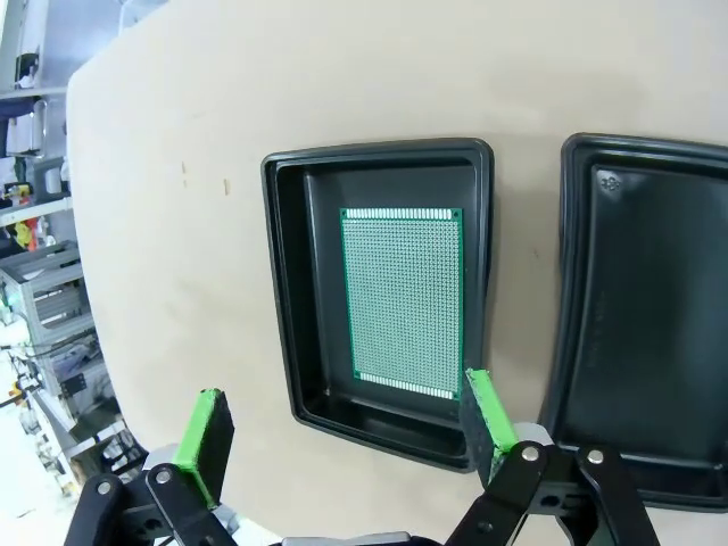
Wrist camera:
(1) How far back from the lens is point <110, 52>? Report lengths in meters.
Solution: The depth is 0.355 m.
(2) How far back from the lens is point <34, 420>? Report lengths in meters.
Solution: The depth is 1.588 m.
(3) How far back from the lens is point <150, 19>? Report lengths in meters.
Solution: The depth is 0.309 m.
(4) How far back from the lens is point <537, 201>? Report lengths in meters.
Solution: The depth is 0.195 m.
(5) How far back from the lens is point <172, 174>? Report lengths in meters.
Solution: The depth is 0.336 m.
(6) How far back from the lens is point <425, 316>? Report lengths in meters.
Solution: The depth is 0.245 m.
